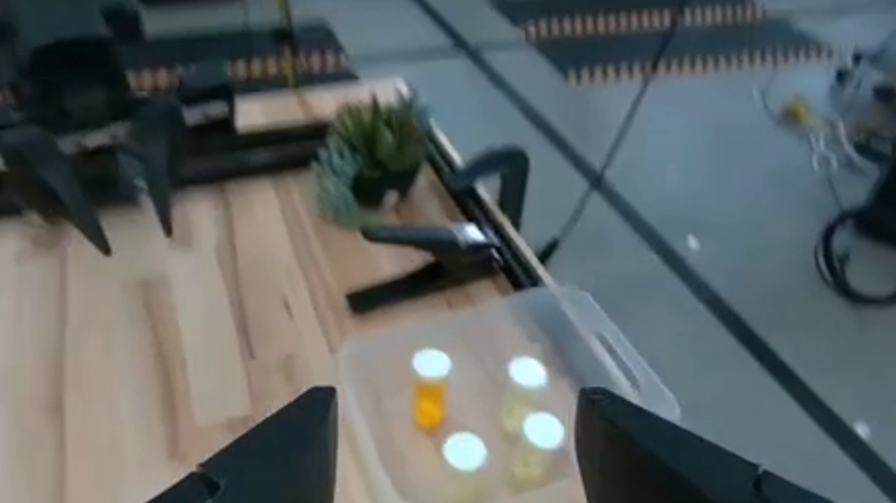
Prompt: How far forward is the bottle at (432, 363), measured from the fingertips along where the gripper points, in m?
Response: 0.314

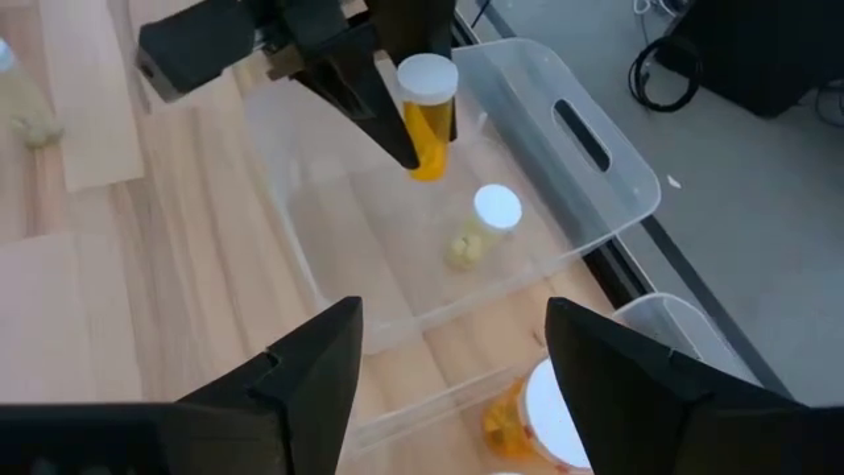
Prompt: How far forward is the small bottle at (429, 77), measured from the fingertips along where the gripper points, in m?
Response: 0.104

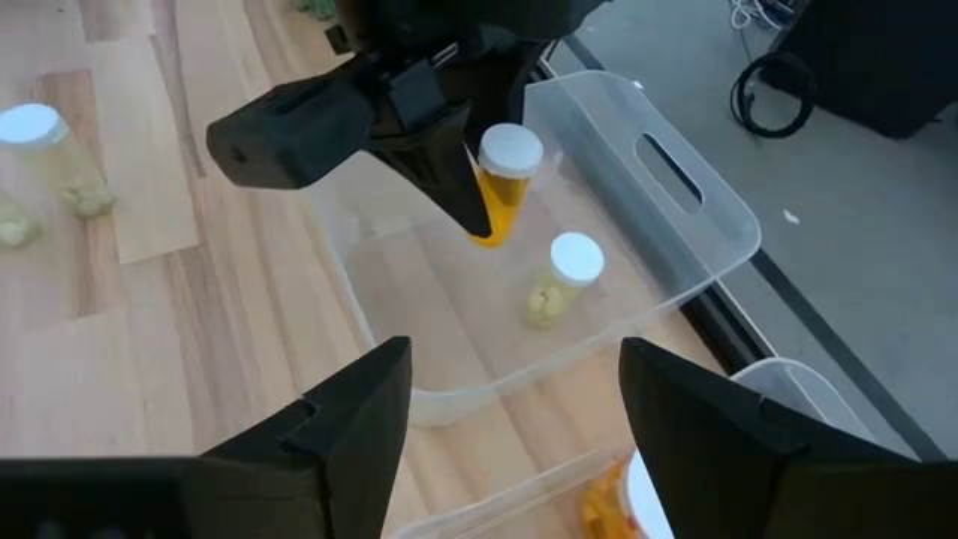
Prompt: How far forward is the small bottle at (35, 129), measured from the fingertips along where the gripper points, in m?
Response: 0.143

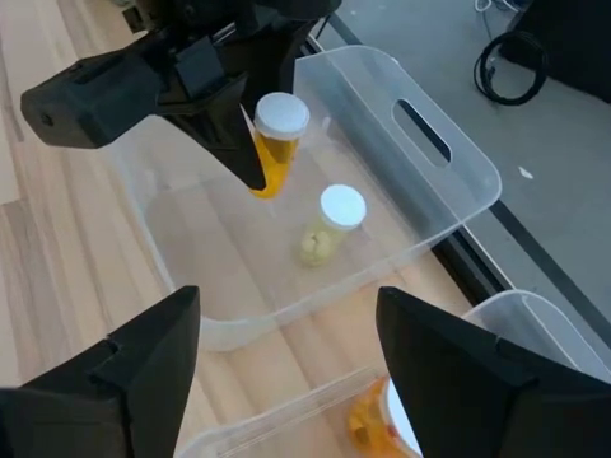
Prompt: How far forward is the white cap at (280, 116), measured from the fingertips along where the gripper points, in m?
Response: 0.117

